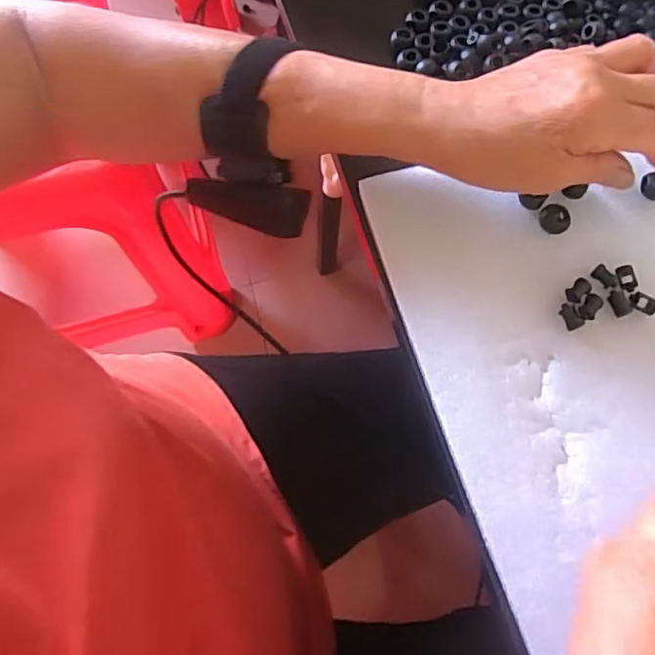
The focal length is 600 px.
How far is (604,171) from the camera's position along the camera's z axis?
0.30 meters

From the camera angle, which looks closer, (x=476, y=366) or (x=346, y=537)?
(x=476, y=366)

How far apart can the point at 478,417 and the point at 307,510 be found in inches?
11.36

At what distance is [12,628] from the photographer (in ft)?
0.71

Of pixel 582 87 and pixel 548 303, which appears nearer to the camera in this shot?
pixel 582 87

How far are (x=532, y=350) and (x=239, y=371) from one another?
10.81 inches

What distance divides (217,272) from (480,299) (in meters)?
0.73

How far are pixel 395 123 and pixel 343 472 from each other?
0.35 meters

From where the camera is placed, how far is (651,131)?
0.924 ft

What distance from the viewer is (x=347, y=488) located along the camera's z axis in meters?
0.56

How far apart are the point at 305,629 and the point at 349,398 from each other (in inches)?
6.42

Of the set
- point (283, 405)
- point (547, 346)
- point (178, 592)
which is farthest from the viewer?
point (283, 405)

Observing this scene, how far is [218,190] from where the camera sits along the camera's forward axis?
1.145 feet

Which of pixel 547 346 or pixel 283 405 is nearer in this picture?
pixel 547 346

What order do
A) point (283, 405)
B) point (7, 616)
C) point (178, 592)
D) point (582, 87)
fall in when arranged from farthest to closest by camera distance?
point (283, 405)
point (178, 592)
point (582, 87)
point (7, 616)

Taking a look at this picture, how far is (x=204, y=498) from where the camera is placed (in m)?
0.33

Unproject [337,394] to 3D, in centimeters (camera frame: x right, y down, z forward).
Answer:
(1.2, 5.1, 53.4)

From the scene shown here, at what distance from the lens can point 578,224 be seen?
0.34 metres

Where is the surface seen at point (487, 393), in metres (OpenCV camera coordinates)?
(0.084, 0.031, 0.317)

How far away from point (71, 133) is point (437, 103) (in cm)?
19.4

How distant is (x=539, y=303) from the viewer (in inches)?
13.07

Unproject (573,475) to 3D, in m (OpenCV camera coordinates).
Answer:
(0.123, 0.070, 0.308)

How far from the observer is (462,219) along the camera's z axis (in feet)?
1.15
